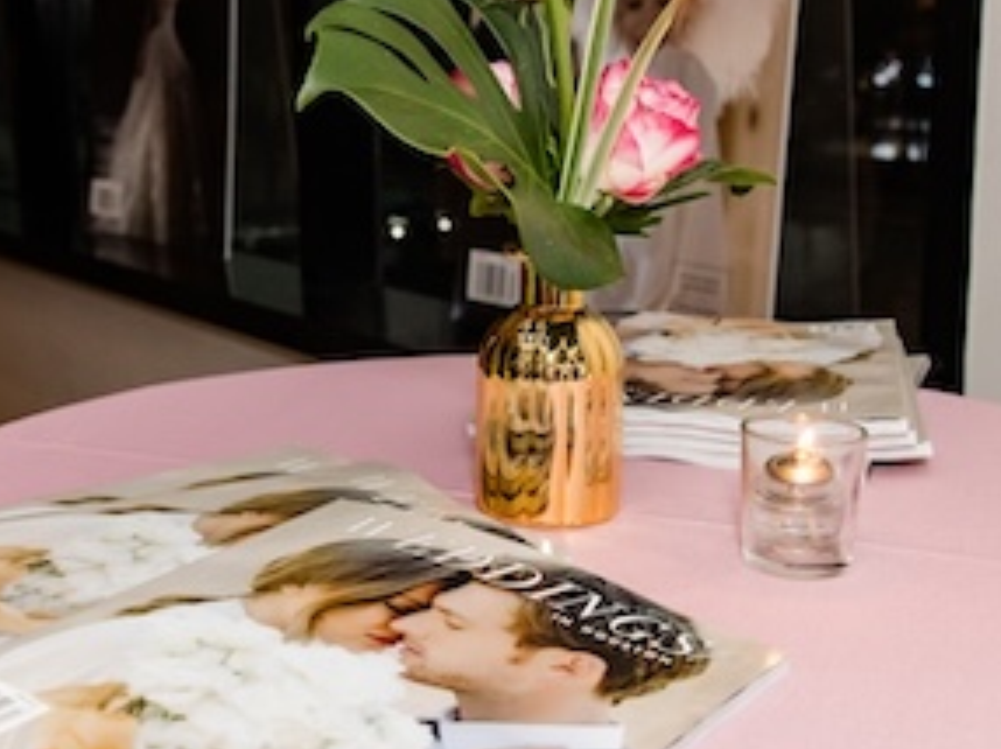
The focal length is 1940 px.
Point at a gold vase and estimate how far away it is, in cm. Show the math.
Pixel: (551, 411)
Opposite edges: (551, 285), (551, 523)
Apparent size = 523 - 285 = 238 px
Actual size: about 11.3 cm
Distance = focal length * actual size / apparent size = 1940 * 11.3 / 238 = 92.1 cm
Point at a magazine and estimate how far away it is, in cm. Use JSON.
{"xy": [330, 729], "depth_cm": 70.7}
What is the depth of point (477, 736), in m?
0.706
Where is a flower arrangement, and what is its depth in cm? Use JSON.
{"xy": [523, 26], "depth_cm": 89.9}
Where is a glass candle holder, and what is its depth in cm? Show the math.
Pixel: (799, 491)
Opposite edges: (792, 575), (806, 414)
Apparent size = sqrt((806 - 792)^2 + (575 - 414)^2) = 162 px
Actual size: about 7.2 cm
Distance = focal length * actual size / apparent size = 1940 * 7.2 / 162 = 86.2 cm
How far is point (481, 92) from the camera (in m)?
0.890
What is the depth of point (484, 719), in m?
0.715
